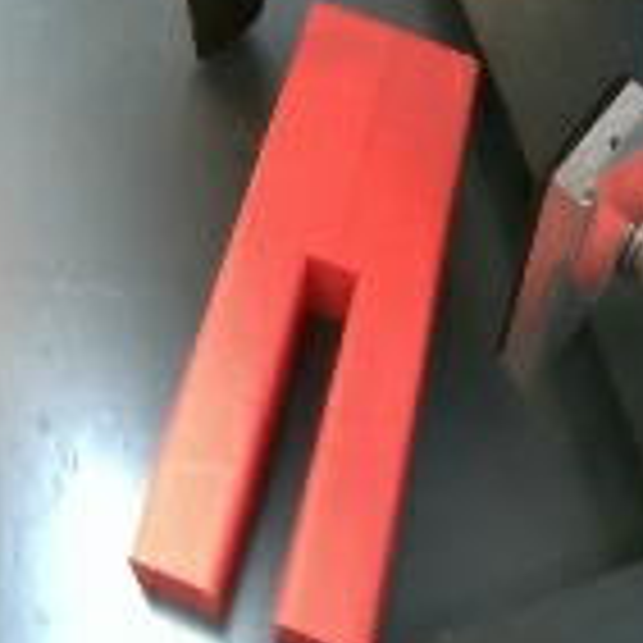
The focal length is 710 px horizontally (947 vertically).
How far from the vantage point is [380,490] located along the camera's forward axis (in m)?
0.119

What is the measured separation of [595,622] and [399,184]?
0.229ft

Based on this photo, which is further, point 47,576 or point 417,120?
point 417,120

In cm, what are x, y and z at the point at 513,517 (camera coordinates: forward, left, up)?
(13.6, -3.7, -2.8)

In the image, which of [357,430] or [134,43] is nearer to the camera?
[357,430]

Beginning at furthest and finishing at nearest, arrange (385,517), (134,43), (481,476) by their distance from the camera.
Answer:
(134,43), (481,476), (385,517)

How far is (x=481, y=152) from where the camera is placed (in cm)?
16.7

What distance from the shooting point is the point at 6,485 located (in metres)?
0.131

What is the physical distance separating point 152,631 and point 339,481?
38mm

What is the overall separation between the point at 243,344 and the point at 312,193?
0.028 m

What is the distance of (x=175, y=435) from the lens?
12.0cm

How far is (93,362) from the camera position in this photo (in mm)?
140

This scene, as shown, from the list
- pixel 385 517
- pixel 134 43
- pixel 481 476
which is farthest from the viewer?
pixel 134 43

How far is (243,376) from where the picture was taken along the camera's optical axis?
12.5 centimetres

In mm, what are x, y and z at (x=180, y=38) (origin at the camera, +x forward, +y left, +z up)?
(173, 35, 52)

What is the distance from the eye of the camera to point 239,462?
0.119 metres

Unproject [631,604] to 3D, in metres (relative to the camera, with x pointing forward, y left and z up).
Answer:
(0.115, -0.050, -0.034)

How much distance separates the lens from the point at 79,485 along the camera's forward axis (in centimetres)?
13.2

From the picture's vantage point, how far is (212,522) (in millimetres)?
115

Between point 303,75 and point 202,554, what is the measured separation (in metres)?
0.079

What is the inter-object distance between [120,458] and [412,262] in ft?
0.202

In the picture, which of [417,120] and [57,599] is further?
[417,120]

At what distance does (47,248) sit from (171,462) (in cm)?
5.3
